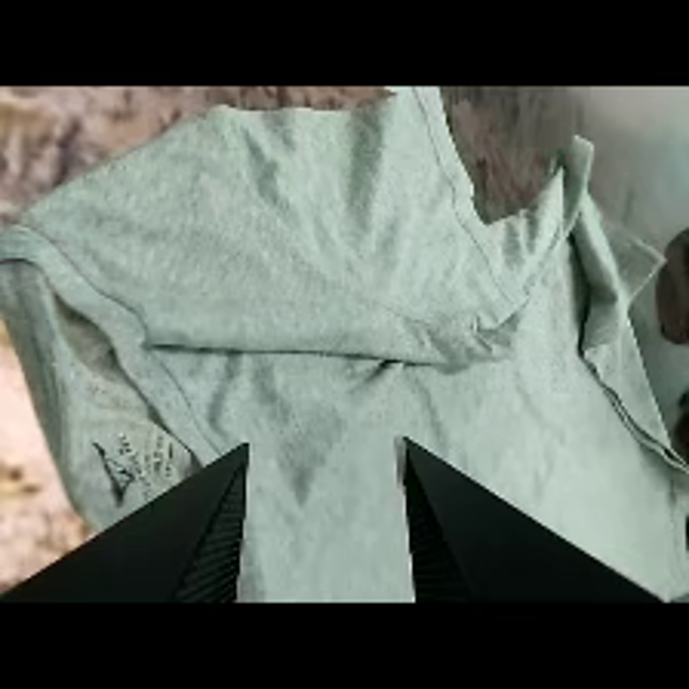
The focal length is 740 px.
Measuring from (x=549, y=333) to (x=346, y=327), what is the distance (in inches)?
8.98

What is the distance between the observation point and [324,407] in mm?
391

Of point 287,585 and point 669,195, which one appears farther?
point 669,195

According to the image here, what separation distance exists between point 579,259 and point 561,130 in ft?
0.47

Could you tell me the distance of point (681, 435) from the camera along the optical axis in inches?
28.75

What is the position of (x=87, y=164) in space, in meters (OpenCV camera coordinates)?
(-0.105, -0.087, 0.333)

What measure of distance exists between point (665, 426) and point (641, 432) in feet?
0.28

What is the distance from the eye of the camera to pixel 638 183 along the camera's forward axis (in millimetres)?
768

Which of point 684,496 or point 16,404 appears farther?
point 684,496

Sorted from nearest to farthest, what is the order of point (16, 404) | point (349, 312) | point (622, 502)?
point (16, 404) < point (349, 312) < point (622, 502)

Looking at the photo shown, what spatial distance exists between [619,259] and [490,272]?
25.8 centimetres

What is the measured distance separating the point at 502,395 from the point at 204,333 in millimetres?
252

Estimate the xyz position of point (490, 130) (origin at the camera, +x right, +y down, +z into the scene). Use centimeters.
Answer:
(13.5, -18.0, 58.7)

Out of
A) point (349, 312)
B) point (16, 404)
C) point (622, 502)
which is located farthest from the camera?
point (622, 502)

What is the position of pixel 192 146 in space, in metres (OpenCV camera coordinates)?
(-0.063, -0.102, 0.359)

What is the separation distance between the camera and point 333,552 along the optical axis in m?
0.39

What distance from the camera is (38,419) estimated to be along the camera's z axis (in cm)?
30.5

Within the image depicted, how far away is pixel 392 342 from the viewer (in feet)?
1.40

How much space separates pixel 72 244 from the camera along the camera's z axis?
12.29 inches

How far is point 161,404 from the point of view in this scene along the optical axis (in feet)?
1.07

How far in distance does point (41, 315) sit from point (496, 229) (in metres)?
0.33

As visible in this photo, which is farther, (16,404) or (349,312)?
(349,312)

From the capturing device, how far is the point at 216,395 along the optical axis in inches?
13.66
